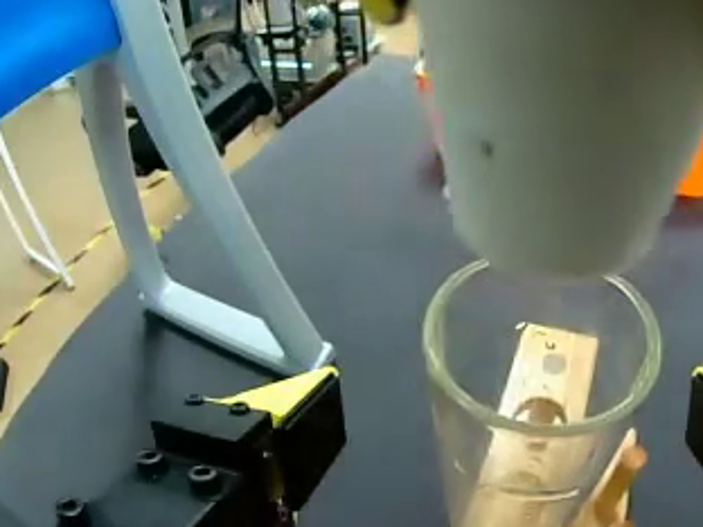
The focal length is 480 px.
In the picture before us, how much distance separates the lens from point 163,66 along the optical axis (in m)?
0.183

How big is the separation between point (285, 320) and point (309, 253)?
118mm

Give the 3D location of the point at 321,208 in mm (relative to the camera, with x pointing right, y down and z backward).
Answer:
(-27, -46, -412)

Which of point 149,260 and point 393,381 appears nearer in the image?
point 393,381

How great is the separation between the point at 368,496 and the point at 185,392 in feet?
0.445

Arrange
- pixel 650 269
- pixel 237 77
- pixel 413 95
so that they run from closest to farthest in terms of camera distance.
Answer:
1. pixel 650 269
2. pixel 413 95
3. pixel 237 77

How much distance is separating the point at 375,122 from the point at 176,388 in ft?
1.140

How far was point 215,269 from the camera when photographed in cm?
37.6

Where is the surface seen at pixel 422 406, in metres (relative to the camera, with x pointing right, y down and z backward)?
(0.036, 0.081, -0.262)

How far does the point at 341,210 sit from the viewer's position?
40.6 centimetres

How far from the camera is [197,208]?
218 millimetres

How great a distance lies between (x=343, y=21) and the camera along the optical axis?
8.180 feet

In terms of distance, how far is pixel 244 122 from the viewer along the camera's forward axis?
1.321 m

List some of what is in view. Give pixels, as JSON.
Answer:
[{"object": "glass tube", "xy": [535, 451]}, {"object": "grey stopper", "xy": [568, 21]}]

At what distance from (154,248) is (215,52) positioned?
1121mm

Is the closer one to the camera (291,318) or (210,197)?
(210,197)

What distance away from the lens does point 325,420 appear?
0.111 meters

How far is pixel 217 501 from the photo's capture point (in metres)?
0.068
